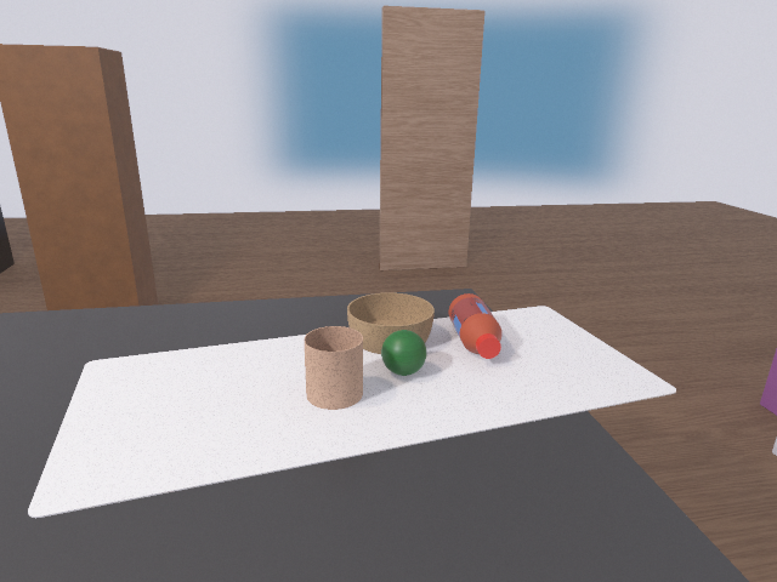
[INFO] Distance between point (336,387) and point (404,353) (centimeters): 10
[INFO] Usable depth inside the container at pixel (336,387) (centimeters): 7
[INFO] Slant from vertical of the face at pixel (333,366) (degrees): 0
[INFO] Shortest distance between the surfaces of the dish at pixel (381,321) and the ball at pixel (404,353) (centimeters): 1
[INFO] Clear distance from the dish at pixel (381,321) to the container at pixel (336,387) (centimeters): 7
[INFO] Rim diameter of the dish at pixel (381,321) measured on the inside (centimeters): 12
